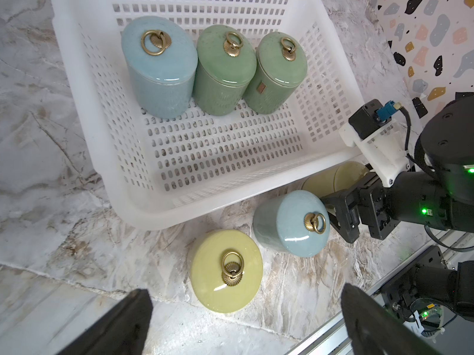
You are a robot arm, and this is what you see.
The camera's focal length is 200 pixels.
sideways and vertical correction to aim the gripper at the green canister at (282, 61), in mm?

49 mm right, 105 mm up

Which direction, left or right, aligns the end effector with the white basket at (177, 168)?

Left

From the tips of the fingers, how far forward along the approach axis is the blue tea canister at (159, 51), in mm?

~183 mm

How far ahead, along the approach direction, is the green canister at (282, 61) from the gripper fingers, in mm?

~249 mm

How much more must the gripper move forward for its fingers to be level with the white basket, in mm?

~205 mm

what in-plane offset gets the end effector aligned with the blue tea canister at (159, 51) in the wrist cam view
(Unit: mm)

91 mm left, 110 mm up

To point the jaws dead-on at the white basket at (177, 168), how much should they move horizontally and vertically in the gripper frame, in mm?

100 mm left, 24 mm down

